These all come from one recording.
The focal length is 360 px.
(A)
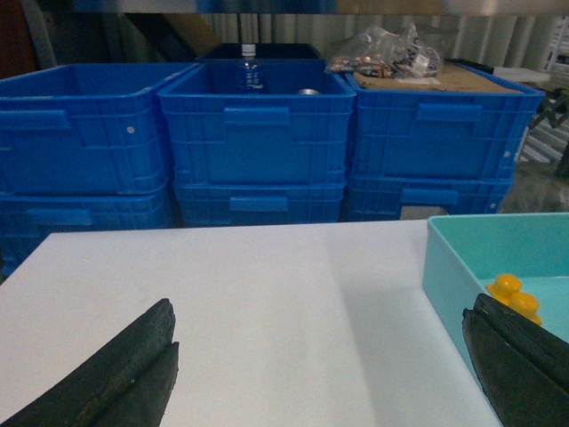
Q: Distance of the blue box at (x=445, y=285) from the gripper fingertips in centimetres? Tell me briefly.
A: Looks like 34.9cm.
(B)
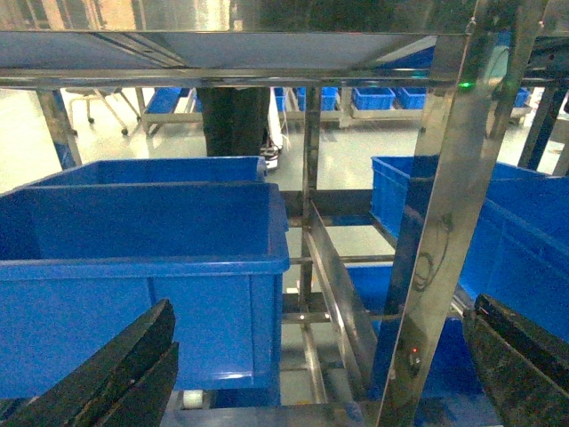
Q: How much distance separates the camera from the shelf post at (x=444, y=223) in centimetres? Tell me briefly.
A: Maybe 24.1cm.
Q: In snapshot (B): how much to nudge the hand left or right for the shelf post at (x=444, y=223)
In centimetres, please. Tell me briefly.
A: My estimate is 9.4cm right.
